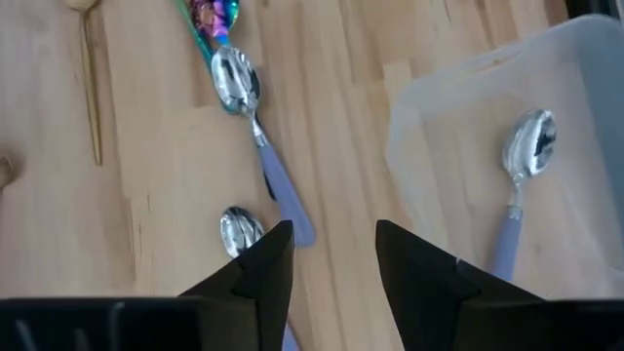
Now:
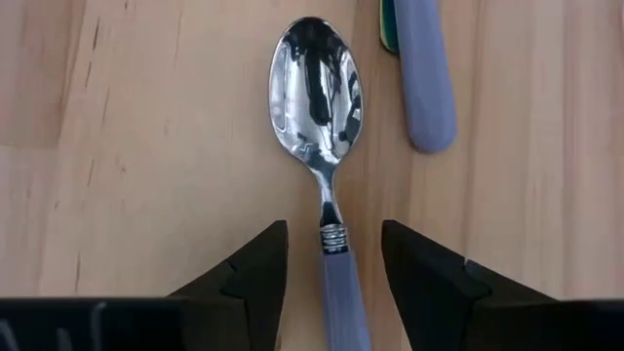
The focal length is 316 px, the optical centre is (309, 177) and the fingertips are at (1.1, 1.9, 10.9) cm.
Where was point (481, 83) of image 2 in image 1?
[323, 204]
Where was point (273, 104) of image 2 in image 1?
[223, 238]
